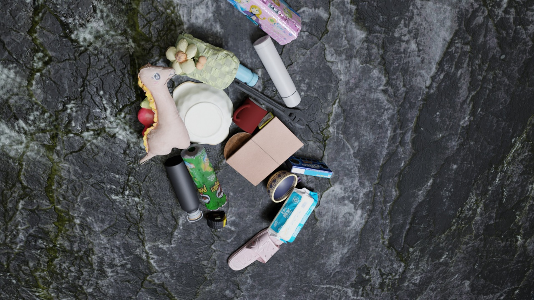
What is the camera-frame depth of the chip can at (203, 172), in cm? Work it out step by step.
Opposite edges: (189, 146), (219, 208)
Real size parallel to the image plane ≈ 21.0 cm
Size in pixels = √((219 − 189)² + (208 − 146)²) = 69 px
Focal length ≈ 380 px
Depth = focal length × real size ÷ size in pixels = 380 × 21.0 ÷ 69 = 115.7 cm
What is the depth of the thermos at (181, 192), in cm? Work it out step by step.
Opposite edges: (171, 157), (198, 220)
Real size parallel to the image plane ≈ 21.3 cm
Size in pixels = √((198 − 171)² + (220 − 157)²) = 69 px
Depth = focal length × real size ÷ size in pixels = 380 × 21.3 ÷ 69 = 117.3 cm
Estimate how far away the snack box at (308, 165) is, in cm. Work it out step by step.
Opposite edges: (285, 162), (331, 170)
Real size parallel to the image plane ≈ 15.5 cm
Size in pixels = √((331 − 285)² + (170 − 162)²) = 47 px
Depth = focal length × real size ÷ size in pixels = 380 × 15.5 ÷ 47 = 125.3 cm
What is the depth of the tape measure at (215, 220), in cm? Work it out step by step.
Opposite edges: (206, 219), (226, 219)
Real size parallel to the image plane ≈ 6.9 cm
Size in pixels = 226 − 206 = 20 px
Depth = focal length × real size ÷ size in pixels = 380 × 6.9 ÷ 20 = 131.1 cm
